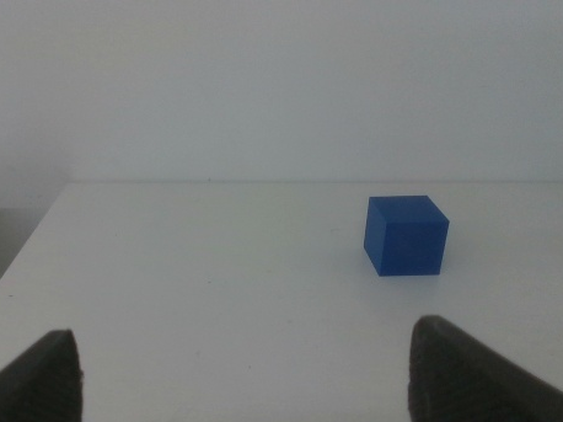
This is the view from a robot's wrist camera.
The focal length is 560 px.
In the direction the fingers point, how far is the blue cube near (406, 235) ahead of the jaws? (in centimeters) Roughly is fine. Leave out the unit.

31

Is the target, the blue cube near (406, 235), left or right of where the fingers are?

right

